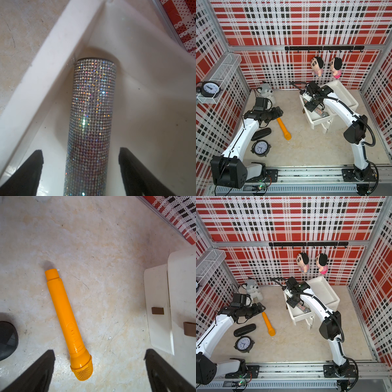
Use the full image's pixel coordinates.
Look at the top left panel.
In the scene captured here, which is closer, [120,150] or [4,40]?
[120,150]

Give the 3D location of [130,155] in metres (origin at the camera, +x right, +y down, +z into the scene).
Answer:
(0.023, 0.040, 0.089)

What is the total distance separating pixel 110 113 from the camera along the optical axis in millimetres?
106

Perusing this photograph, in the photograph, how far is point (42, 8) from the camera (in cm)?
23.9

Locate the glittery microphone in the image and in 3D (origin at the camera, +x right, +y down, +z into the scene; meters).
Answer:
(92,105), at (-0.006, 0.006, 0.095)

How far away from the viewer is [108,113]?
0.340ft

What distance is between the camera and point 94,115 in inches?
3.79

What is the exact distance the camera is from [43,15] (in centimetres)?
24.2

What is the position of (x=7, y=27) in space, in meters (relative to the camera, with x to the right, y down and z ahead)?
(-0.204, -0.149, 0.214)

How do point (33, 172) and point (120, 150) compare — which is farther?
point (120, 150)

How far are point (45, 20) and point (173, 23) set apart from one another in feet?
1.229

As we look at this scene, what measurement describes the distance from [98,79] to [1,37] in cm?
26.9

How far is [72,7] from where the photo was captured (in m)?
0.056

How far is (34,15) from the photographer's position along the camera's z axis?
9.21 inches

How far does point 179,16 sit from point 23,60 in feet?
1.454

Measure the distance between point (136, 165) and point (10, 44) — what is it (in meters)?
0.306

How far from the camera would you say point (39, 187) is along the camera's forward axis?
119 millimetres

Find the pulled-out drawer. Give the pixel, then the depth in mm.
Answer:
(27, 101), 55 mm

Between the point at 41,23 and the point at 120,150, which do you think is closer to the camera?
the point at 120,150
